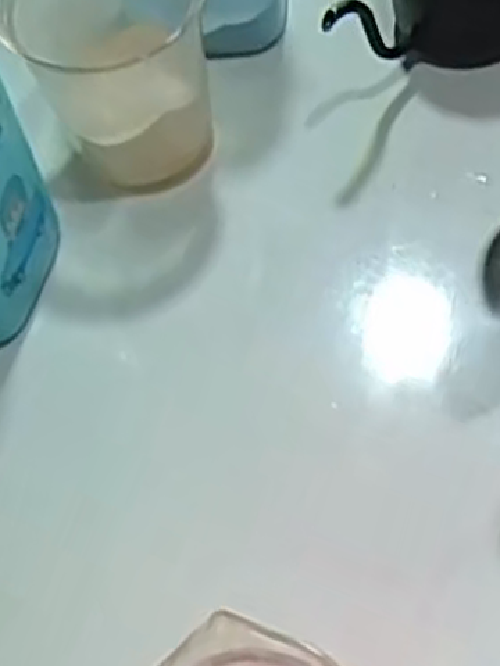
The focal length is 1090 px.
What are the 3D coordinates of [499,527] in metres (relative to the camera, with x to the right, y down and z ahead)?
(0.100, 0.078, 0.438)

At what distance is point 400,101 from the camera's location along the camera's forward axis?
1.799 ft

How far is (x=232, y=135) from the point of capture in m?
0.550

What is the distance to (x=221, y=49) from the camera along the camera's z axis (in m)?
0.571

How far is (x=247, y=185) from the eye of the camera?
20.94 inches

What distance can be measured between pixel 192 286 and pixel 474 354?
0.436 feet

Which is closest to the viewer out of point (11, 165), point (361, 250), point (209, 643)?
point (209, 643)

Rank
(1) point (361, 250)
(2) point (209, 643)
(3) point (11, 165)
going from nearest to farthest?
(2) point (209, 643)
(3) point (11, 165)
(1) point (361, 250)

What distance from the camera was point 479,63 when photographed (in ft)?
1.850

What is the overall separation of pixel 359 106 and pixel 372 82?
16 mm

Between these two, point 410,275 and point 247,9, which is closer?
point 410,275

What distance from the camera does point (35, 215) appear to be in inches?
19.49

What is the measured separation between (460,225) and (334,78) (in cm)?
11.2

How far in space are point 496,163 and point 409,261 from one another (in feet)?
0.234

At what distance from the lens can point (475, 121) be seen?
1.765ft

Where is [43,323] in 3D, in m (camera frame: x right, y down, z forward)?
(-0.094, -0.005, 0.513)

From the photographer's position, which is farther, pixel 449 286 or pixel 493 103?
pixel 493 103

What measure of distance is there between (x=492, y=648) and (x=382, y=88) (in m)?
0.282

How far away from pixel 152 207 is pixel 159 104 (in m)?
0.059

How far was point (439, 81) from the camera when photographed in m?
0.554

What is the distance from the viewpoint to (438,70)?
555 mm

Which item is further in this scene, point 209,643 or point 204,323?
point 204,323

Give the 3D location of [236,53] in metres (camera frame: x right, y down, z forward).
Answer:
(-0.007, -0.150, 0.575)
